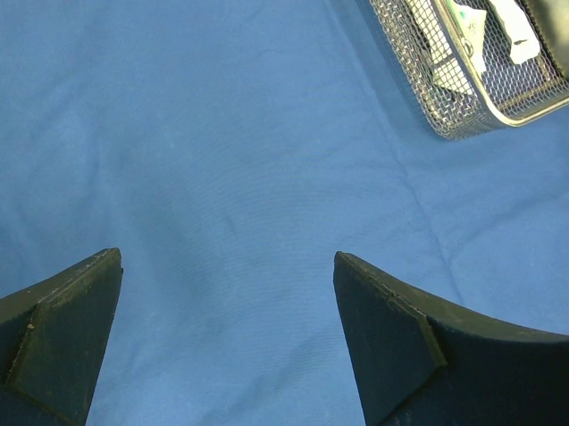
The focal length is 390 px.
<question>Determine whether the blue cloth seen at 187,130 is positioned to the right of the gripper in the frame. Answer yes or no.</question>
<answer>no</answer>
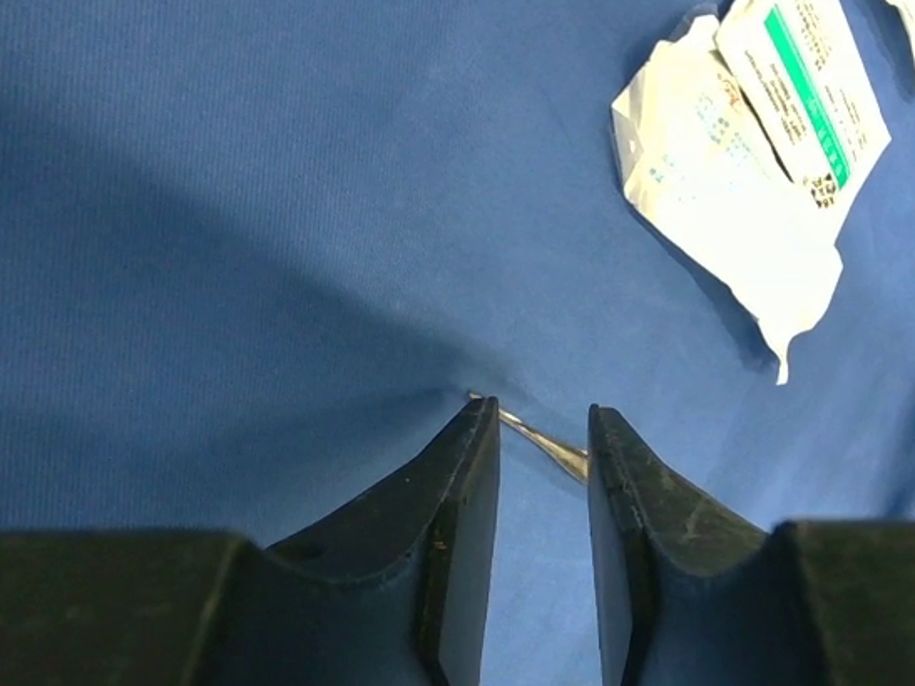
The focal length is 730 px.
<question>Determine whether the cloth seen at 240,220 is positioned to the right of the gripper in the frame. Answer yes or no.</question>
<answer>no</answer>
